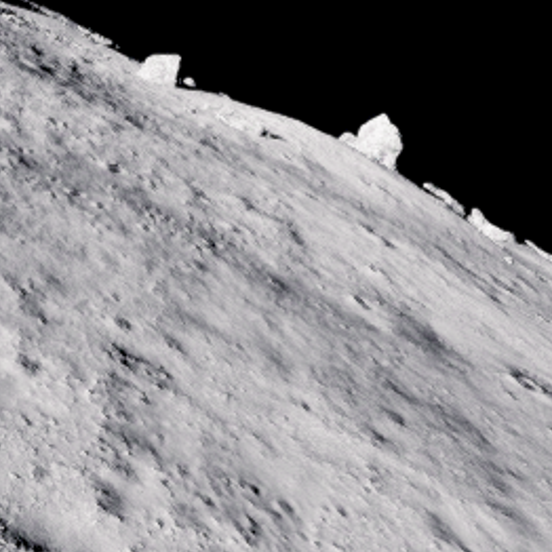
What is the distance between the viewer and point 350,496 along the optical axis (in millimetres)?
9751

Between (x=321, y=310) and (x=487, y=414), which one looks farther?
(x=321, y=310)

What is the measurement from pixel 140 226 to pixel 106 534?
1018 cm

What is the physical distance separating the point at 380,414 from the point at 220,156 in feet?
63.2

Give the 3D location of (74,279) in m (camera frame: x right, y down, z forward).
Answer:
(-3.49, -0.05, 12.98)

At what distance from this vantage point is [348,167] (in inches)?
1501

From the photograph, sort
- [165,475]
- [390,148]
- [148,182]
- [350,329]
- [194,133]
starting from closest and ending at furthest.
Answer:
[165,475] < [350,329] < [148,182] < [194,133] < [390,148]

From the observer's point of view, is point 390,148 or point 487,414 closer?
point 487,414

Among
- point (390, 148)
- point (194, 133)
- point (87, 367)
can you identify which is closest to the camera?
point (87, 367)

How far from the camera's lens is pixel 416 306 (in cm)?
1968

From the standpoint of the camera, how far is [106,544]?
7.50 m

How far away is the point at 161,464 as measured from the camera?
8988 millimetres

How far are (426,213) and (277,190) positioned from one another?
11732 mm

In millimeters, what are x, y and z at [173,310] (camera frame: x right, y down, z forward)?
(-1795, 551, 13279)

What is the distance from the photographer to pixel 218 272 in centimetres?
1602

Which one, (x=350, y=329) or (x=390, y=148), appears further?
(x=390, y=148)

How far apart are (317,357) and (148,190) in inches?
346

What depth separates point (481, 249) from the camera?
34970mm

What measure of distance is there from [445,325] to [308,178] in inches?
622

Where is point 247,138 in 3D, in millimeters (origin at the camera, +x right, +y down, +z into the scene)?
(-1377, -7583, 36394)

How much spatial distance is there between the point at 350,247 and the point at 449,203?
18566 millimetres

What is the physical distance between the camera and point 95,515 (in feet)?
25.7

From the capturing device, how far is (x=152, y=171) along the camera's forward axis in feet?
73.0
